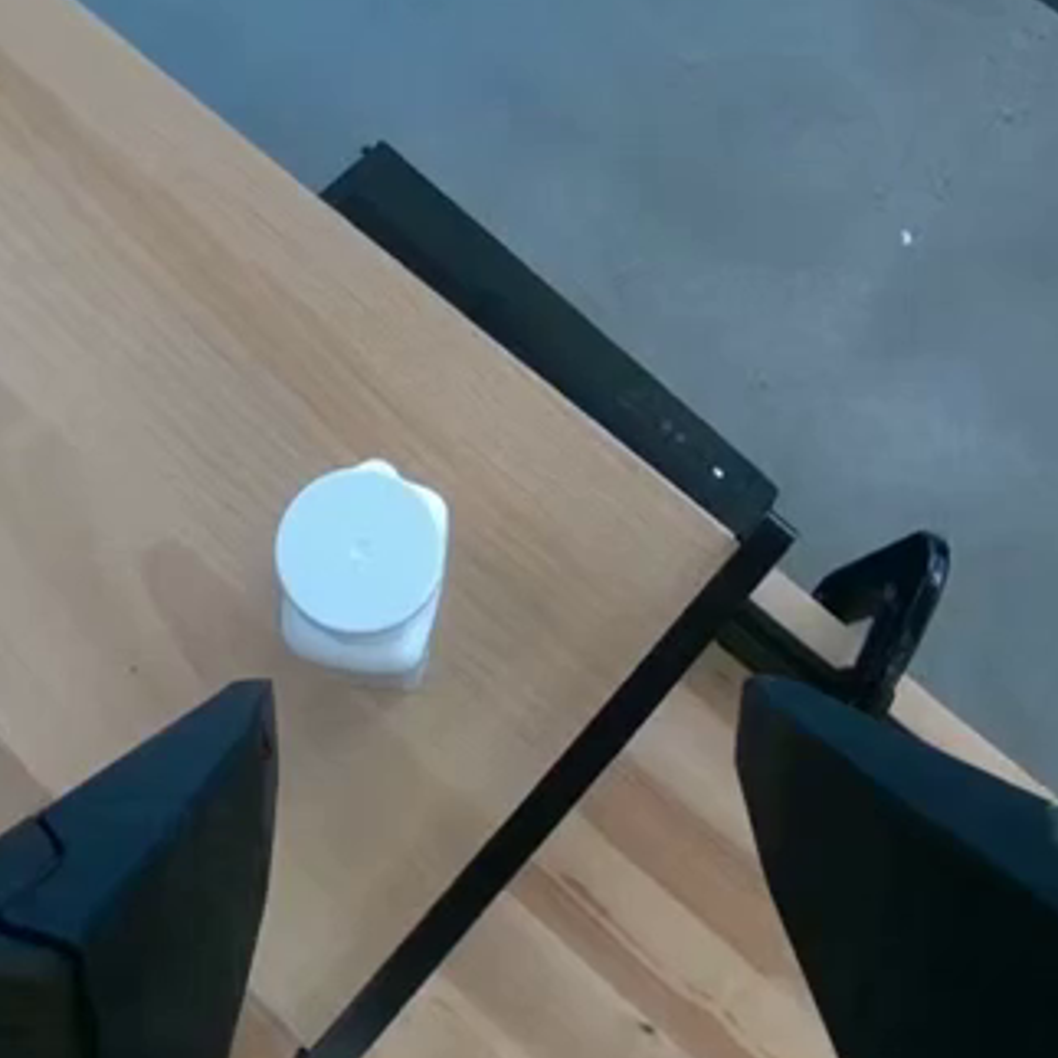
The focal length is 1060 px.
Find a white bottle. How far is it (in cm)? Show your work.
Location: (358, 571)
Edges: (338, 670), (380, 461)
Apparent size = sqrt((380 - 338)^2 + (670 - 461)^2) = 213 px
True size: about 5.2 cm
Distance = focal length * true size / apparent size = 1060 * 5.2 / 213 = 25.9 cm
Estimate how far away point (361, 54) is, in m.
1.495
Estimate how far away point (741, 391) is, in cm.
139.5
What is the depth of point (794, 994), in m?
0.440
